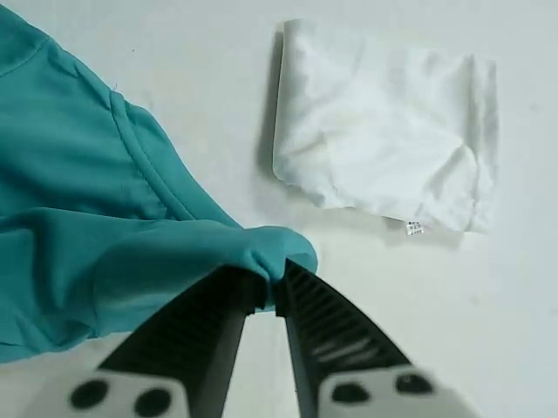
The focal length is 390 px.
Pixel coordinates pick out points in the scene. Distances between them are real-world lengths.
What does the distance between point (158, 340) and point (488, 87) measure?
286mm

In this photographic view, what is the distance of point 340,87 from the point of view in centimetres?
26.0

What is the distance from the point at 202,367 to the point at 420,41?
31.0cm

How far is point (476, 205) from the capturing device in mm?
261

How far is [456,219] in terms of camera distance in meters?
0.26

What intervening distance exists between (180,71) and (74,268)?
0.14 meters

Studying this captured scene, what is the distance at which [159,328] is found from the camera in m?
0.10

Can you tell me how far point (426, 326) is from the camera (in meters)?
0.26

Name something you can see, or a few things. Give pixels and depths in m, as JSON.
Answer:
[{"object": "folded white shirt", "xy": [384, 147], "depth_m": 0.252}]

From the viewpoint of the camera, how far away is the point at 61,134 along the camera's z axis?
209 millimetres

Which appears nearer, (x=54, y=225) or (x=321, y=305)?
(x=321, y=305)

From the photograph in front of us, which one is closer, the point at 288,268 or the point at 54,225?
the point at 288,268

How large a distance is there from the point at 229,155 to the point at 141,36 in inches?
3.72

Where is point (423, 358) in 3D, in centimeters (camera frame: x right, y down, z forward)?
(8.6, 9.5, 25.1)

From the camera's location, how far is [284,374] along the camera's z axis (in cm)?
22.5

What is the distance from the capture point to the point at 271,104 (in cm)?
26.4

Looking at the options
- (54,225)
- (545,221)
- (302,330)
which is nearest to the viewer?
(302,330)

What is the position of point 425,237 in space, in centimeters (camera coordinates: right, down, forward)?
(9.6, 1.9, 27.2)
